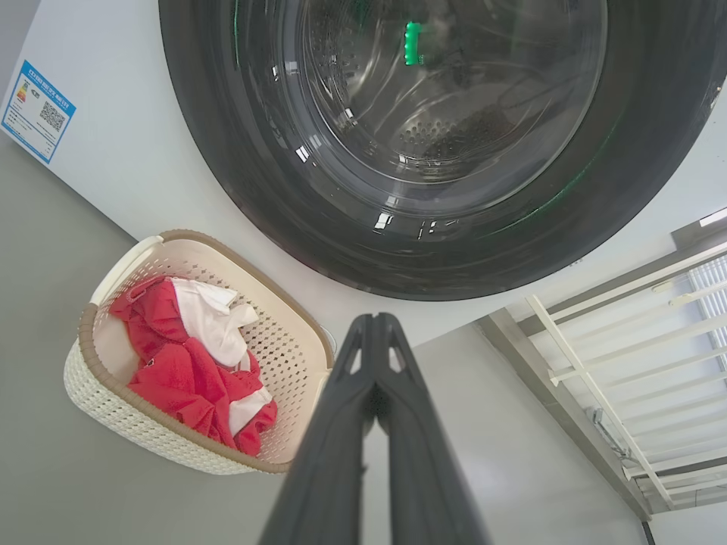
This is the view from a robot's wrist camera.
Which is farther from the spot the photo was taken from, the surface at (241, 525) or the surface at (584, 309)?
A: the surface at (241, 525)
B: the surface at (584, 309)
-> B
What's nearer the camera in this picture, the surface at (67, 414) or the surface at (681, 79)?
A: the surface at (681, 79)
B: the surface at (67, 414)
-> A
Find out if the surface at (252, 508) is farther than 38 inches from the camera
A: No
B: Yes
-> A
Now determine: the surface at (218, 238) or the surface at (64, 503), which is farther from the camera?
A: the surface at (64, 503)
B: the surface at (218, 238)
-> B
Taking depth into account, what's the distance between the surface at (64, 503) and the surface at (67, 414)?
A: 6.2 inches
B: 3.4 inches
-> B
